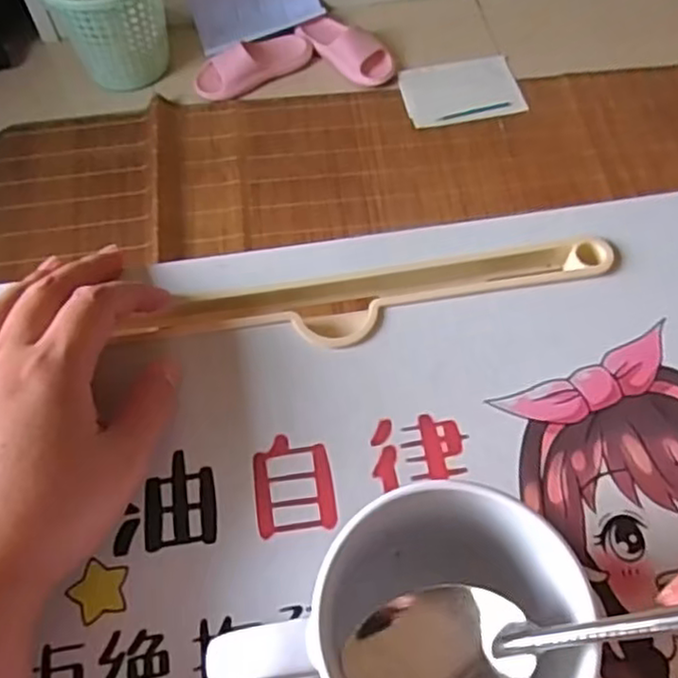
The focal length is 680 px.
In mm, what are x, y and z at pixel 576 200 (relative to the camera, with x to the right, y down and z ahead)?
(490, -286, 1402)

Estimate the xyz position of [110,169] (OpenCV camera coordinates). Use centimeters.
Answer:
(-50.1, -37.2, 148.7)

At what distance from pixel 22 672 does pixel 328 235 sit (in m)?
1.167

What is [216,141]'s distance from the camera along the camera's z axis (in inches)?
59.43

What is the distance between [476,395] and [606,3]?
6.027 feet

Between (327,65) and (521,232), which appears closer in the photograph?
(521,232)

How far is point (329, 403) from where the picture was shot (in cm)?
32.1

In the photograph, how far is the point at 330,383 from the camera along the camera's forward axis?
1.068 feet

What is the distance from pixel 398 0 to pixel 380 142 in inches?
18.84

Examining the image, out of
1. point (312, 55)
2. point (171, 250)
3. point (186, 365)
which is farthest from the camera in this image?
point (312, 55)

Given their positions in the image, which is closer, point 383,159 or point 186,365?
point 186,365

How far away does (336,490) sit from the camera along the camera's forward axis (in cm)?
30.4

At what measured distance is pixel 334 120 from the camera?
1542mm

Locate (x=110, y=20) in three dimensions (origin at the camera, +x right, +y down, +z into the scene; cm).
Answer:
(-48.2, -67.1, 143.1)

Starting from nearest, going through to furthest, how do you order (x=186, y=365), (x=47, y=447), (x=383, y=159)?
(x=47, y=447), (x=186, y=365), (x=383, y=159)

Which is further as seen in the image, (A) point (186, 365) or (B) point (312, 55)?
(B) point (312, 55)

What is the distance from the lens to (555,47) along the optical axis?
6.003ft

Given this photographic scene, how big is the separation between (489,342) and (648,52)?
187.5 cm

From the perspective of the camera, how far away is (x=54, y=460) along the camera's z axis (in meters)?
0.257

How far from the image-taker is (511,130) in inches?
61.99

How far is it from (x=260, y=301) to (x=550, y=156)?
4.026 feet

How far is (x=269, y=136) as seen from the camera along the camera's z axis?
1520 mm

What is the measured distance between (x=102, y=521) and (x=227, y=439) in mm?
68
